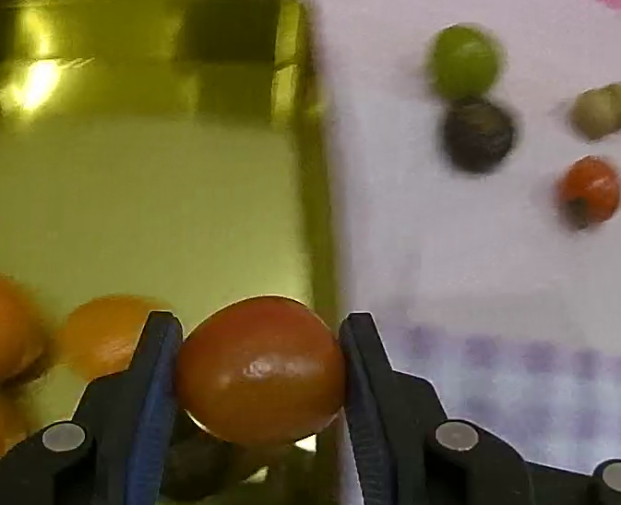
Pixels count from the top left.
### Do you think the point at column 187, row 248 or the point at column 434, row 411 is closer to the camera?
the point at column 434, row 411

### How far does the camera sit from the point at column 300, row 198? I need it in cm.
~23.6cm

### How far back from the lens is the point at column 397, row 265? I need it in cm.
~22.9cm

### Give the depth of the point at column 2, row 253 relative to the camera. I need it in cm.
~20.6cm

